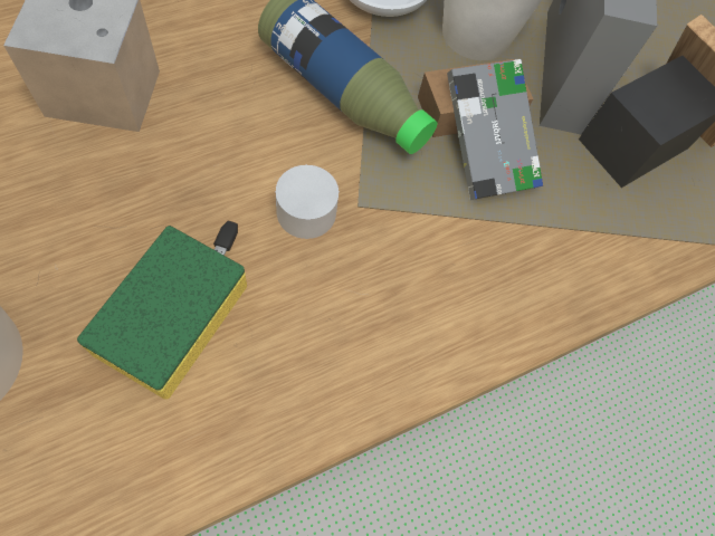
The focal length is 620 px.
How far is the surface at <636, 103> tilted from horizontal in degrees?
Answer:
0 deg
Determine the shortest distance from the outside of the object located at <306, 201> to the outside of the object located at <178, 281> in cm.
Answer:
5cm
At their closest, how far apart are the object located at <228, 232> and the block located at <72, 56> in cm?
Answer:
10cm
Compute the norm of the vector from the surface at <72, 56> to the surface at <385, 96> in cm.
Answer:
21cm
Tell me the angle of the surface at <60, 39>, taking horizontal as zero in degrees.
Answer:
0 deg
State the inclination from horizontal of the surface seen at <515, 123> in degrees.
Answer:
26 deg
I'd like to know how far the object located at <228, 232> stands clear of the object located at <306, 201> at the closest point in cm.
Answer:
3cm
